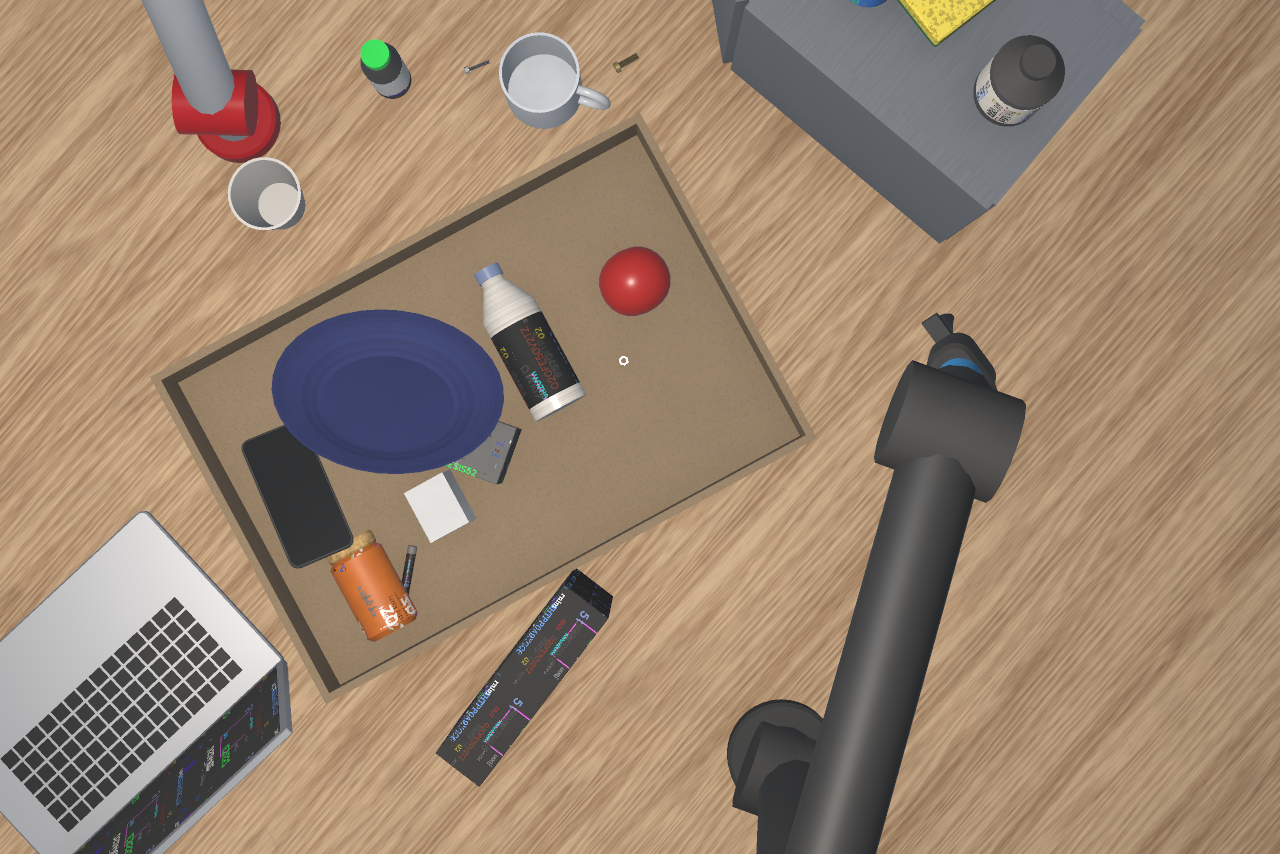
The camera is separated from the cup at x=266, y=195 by 205 cm.
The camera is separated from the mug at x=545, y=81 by 205 cm.
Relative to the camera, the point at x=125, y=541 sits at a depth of 203 cm.
